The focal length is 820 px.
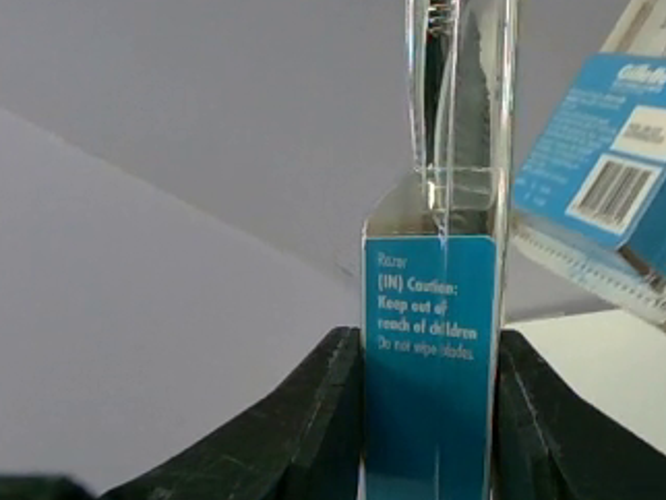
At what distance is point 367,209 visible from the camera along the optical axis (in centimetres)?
77.5

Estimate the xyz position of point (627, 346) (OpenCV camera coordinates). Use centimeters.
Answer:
(27.5, 9.0, 73.7)

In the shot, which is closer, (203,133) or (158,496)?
(158,496)

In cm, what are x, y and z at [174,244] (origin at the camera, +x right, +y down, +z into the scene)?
(-16.4, -0.6, 88.3)

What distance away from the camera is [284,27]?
56.0cm

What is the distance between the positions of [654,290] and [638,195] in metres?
0.03

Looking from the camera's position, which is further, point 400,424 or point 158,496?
point 400,424

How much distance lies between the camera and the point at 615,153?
27.1 cm

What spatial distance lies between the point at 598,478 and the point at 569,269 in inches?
8.90

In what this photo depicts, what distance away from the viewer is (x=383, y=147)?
0.66m

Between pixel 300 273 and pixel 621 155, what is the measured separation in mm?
700

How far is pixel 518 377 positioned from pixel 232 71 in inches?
21.74

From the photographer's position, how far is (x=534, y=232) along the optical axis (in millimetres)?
304

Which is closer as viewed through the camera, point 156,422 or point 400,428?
point 400,428

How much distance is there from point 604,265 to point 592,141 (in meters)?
0.05

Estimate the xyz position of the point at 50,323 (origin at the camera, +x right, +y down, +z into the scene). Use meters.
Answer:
(-0.267, 0.069, 0.812)

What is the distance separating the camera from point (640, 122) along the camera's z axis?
266 millimetres

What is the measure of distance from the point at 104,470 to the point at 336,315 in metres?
0.30

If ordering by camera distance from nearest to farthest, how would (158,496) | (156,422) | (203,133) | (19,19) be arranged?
(158,496) < (19,19) < (203,133) < (156,422)

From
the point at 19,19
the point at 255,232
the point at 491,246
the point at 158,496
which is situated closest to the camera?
the point at 158,496

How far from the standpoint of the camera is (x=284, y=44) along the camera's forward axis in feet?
1.89

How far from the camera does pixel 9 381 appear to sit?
0.79 metres

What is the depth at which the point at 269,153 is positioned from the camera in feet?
2.42
